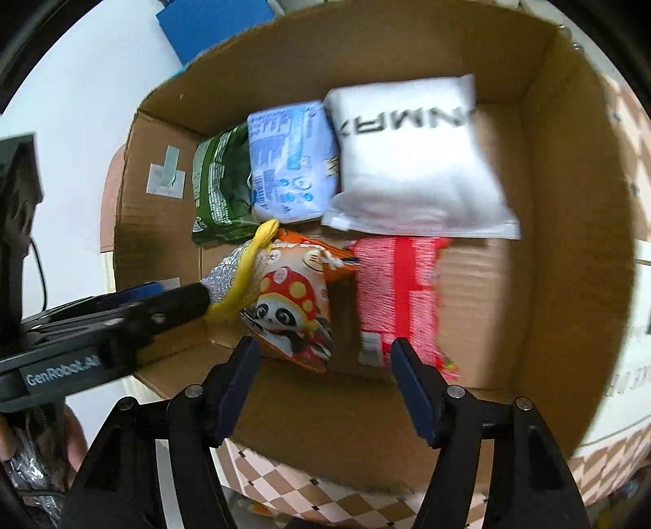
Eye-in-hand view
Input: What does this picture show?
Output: Black robot grippers are around an open box holding several colorful packets and a white bag.
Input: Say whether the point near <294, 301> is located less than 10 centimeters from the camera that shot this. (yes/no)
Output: No.
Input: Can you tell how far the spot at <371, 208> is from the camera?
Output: Approx. 14.5 centimeters.
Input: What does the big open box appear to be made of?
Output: Brown cardboard
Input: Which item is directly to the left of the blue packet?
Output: A green packet is next to it on the left.
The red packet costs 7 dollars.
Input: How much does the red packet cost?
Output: 7 dollars
